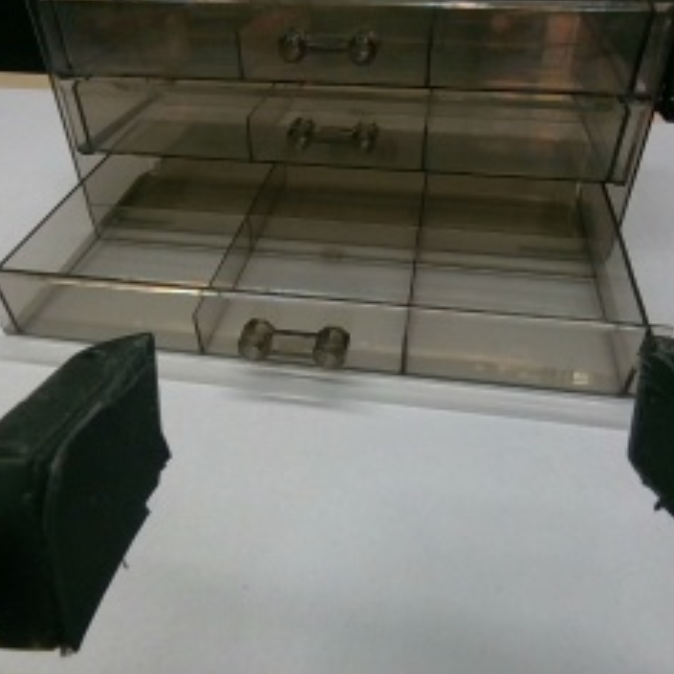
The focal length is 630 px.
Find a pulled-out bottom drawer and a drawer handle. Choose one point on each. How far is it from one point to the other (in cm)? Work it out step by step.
Pulled-out bottom drawer: pixel (440, 276), depth ≈ 25.4 cm
Drawer handle: pixel (296, 44), depth ≈ 22.6 cm
Difference in the image plane ≈ 10.0 cm
Depth difference = 25.4 - 22.6 = 2.8 cm
Distance = sqrt(difference in the image plane^2 + depth difference^2) = sqrt(10.0^2 + 2.8^2) = 10.4 cm
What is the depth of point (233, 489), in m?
0.177
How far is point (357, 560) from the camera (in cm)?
15.9
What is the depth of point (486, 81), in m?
0.224
